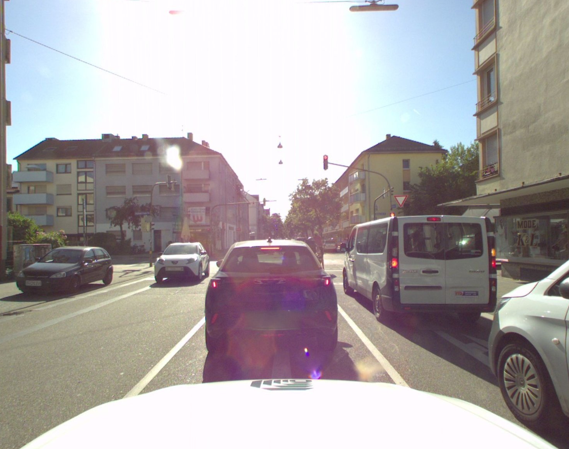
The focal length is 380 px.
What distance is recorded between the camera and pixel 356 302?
29.6 ft

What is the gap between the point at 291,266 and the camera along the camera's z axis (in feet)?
15.8

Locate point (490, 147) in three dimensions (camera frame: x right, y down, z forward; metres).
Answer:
(8.22, -3.02, 15.38)

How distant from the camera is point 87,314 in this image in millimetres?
8029

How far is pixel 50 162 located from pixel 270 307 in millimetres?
52952

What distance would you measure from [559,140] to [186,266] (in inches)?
509

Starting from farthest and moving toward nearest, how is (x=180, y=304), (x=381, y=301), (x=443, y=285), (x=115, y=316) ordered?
(x=180, y=304) > (x=115, y=316) > (x=381, y=301) > (x=443, y=285)

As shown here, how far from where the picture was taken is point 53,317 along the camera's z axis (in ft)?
25.9

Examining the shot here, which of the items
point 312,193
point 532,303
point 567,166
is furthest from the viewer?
point 312,193

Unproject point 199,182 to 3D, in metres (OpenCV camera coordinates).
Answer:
(-10.91, -5.18, 47.32)

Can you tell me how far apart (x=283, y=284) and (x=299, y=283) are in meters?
0.20

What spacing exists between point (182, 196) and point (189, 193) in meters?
1.82

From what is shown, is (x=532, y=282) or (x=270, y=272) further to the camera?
(x=270, y=272)

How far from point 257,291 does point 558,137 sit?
36.7 ft

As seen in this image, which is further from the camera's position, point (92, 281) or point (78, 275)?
point (92, 281)

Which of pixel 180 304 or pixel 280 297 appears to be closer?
pixel 280 297

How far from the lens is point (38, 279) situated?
1091 cm

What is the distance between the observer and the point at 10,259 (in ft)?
56.2

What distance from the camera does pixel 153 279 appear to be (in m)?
15.5

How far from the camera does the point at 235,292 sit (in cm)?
469

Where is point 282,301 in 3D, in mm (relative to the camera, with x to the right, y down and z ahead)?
(-29, 970, 4713)

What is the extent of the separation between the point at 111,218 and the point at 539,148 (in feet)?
120

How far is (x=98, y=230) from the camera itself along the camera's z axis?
46999 millimetres
